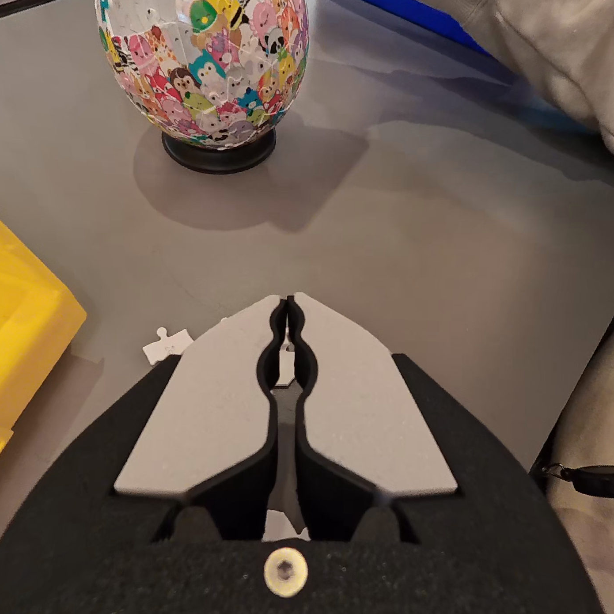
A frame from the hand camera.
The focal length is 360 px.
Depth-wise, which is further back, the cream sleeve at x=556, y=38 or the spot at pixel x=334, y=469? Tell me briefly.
That's the cream sleeve at x=556, y=38.

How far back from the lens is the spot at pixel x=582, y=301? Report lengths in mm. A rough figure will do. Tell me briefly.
The spot at pixel x=582, y=301 sits about 253 mm away.

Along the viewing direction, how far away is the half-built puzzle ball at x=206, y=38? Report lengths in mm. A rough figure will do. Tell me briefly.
Estimated at 187 mm.

